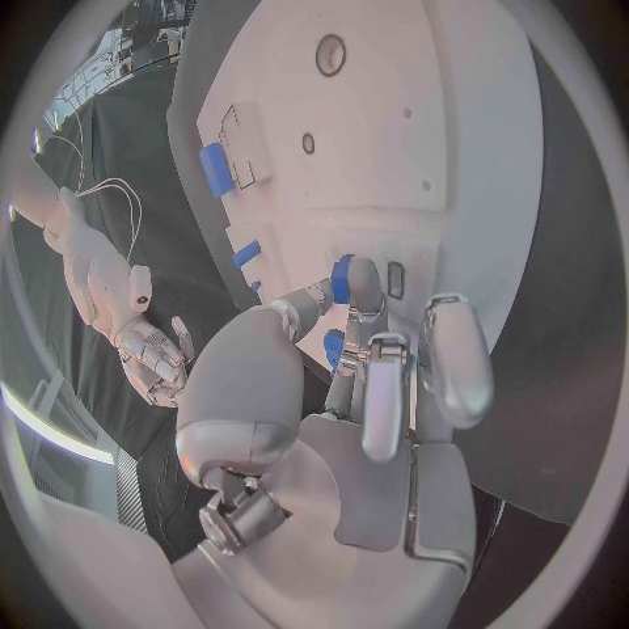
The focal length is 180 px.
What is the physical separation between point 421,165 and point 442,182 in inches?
0.49

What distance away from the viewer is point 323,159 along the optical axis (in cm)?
10.5

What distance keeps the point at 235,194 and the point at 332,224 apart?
0.602ft

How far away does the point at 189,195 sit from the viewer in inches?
16.59

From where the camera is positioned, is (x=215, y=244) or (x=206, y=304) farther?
(x=206, y=304)

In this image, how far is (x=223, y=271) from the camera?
534 mm

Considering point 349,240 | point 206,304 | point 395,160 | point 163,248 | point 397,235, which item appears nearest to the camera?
point 395,160

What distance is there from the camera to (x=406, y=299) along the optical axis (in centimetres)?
11.6

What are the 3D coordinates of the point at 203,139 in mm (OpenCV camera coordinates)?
(-192, -239, 204)

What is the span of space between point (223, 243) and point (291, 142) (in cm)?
35.2

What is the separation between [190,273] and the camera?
0.89 m

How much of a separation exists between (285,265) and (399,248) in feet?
0.52

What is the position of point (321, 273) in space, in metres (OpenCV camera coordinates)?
(0.003, -0.035, 0.175)

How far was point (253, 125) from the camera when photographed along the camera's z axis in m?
0.12

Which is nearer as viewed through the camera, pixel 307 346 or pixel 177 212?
pixel 307 346

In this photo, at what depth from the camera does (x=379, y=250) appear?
0.375 ft

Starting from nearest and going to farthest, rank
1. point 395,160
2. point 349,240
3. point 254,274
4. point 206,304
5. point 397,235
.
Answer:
point 395,160 → point 397,235 → point 349,240 → point 254,274 → point 206,304

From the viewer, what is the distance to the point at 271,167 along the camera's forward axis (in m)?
0.15

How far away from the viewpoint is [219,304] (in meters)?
1.10

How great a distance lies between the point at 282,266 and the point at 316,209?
10.1cm

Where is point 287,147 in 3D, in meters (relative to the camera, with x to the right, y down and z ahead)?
(-0.025, -0.113, 0.121)

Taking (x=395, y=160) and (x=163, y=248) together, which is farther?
(x=163, y=248)

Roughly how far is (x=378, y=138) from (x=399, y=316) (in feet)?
0.33
